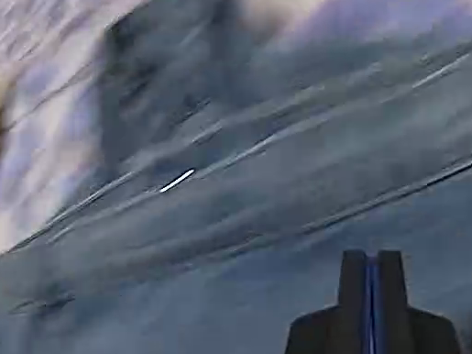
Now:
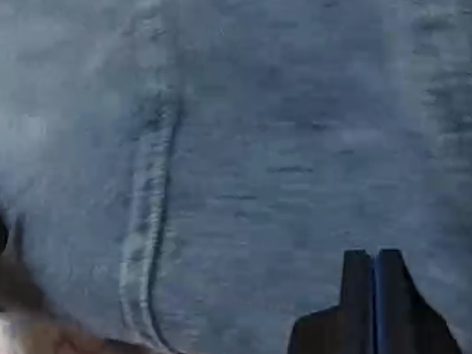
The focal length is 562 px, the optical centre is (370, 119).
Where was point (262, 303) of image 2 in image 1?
out of view
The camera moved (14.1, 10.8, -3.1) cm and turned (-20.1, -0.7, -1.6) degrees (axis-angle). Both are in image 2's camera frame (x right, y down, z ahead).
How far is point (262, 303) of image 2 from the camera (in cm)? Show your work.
Match in image 1: out of view, so can't triangulate
Estimated depth ≈ 14.1 cm
